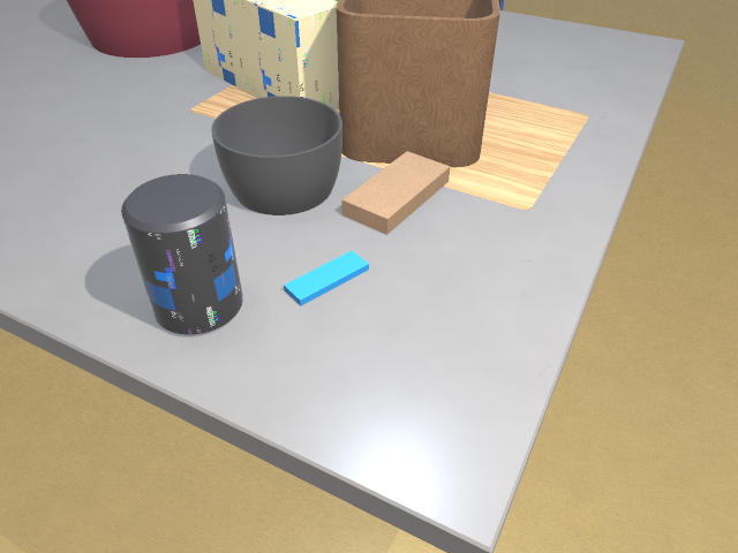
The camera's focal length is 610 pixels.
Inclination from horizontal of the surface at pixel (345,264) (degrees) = 0°
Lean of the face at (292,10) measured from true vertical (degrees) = 89°
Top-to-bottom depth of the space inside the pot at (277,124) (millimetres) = 70 mm
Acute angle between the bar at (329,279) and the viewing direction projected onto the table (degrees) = 50°
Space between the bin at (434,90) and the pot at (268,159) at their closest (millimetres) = 26 mm
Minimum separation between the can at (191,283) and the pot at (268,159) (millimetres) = 90 mm
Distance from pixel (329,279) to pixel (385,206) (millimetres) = 106 mm
